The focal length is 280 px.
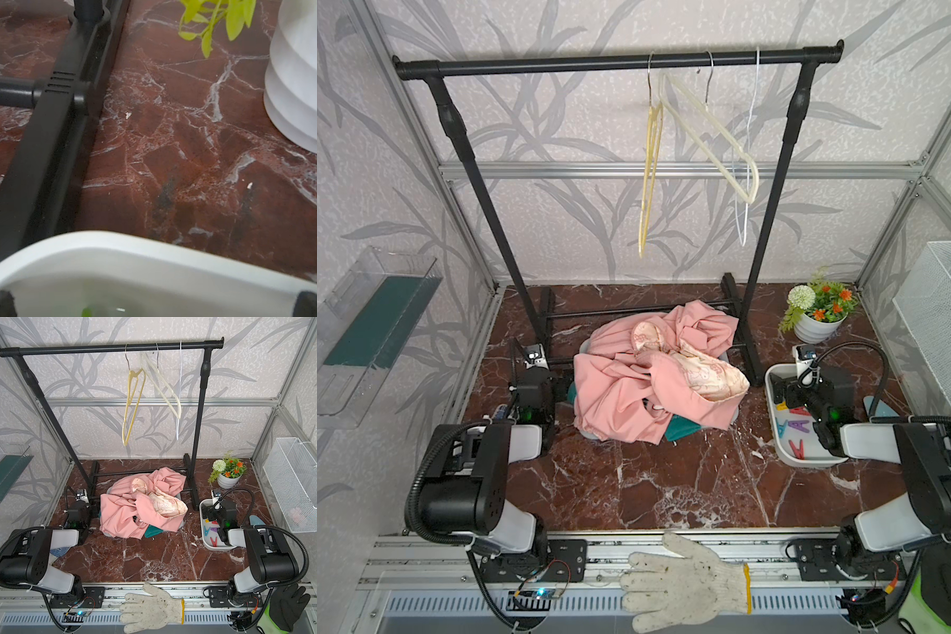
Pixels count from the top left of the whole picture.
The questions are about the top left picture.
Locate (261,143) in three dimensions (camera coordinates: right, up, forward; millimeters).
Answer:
(79, 11, 219)

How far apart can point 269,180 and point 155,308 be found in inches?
4.57

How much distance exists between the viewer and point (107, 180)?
19.2 cm

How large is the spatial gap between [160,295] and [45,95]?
124 millimetres

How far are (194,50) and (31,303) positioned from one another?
234 millimetres

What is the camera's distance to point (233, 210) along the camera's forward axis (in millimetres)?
189

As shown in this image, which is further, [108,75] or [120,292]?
[108,75]

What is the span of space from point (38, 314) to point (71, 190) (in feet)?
0.203

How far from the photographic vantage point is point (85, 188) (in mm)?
187

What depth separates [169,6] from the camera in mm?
307

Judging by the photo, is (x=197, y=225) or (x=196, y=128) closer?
(x=197, y=225)

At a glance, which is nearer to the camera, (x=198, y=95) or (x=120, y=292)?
(x=120, y=292)

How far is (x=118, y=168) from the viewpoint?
0.197 m

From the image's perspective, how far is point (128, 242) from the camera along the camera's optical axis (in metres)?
0.105

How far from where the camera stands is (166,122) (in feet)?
0.730

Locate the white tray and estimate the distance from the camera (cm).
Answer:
[151,251], 10.4 cm

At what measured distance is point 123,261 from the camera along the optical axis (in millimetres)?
109

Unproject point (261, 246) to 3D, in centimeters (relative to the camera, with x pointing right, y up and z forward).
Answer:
(6.3, -5.0, 17.8)
